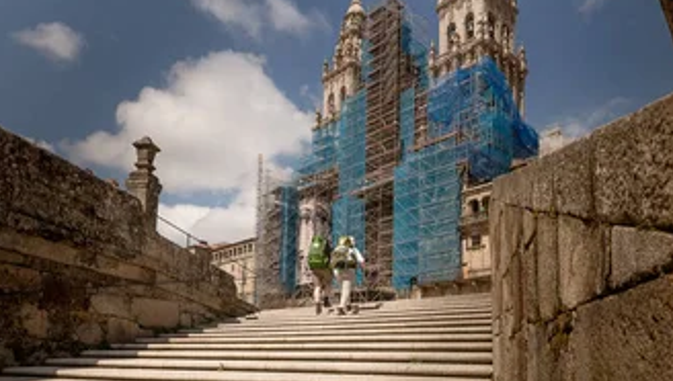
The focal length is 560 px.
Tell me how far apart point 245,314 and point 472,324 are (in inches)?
223

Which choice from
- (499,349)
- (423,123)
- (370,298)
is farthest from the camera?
(423,123)

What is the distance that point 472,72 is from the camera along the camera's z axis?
34.2 metres

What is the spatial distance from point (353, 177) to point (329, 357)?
122 feet

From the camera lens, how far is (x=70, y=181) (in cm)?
795

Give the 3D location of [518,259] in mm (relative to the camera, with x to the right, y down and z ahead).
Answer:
(890, 336, 2606)

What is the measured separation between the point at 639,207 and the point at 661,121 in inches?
7.9

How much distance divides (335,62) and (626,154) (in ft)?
189

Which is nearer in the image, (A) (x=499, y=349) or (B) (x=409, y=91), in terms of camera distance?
(A) (x=499, y=349)

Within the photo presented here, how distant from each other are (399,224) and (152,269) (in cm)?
2749

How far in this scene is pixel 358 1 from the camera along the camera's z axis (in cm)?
5893

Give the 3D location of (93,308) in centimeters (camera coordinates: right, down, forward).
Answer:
(-299, 151, 792)

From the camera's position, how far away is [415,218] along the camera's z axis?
3496 centimetres

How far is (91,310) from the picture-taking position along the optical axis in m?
7.89

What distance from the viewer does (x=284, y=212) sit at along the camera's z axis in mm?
47729

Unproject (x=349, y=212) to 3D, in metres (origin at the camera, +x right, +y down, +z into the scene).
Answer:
(1.28, 1.59, 41.76)

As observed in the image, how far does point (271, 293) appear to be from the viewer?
40.8m

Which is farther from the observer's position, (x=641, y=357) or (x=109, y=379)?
(x=109, y=379)

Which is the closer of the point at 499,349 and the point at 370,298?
the point at 499,349

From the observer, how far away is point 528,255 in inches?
90.7

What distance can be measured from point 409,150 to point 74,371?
33.5 m

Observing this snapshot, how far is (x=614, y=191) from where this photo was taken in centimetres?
123

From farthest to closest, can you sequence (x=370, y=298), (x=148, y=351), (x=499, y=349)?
(x=370, y=298), (x=148, y=351), (x=499, y=349)
